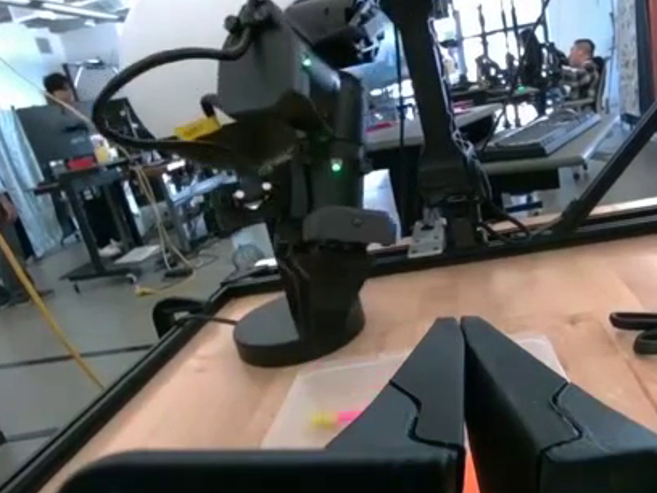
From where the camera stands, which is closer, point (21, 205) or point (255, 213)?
point (255, 213)

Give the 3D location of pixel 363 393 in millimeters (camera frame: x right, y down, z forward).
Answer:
(31, 126, 446)

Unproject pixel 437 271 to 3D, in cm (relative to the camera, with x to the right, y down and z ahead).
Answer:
(15.7, 3.6, 73.5)

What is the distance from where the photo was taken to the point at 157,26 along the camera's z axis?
0.495 meters

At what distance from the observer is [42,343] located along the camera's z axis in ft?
12.027

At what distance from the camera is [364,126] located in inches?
16.41

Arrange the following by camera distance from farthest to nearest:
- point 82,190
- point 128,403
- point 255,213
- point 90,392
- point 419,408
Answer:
point 82,190
point 90,392
point 128,403
point 255,213
point 419,408

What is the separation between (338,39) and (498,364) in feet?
1.174

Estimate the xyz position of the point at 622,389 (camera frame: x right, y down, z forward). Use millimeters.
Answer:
(231, 113, 381)

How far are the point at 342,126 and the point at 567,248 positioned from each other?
0.448 meters

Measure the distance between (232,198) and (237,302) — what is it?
442mm

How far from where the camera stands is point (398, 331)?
0.584 meters

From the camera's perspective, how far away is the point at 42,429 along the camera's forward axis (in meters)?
2.535

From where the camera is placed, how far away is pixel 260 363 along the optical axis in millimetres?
588

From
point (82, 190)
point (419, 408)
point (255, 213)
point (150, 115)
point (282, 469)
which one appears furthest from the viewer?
point (82, 190)

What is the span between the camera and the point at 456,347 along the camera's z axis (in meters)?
0.087

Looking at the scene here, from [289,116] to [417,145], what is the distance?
844 mm

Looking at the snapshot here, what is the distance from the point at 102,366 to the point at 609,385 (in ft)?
10.096

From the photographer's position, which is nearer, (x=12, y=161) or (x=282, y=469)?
(x=282, y=469)

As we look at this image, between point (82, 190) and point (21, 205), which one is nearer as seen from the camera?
point (82, 190)

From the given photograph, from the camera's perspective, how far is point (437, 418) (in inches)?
2.51

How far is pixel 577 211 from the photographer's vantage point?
699 mm

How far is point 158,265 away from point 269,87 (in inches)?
176.44
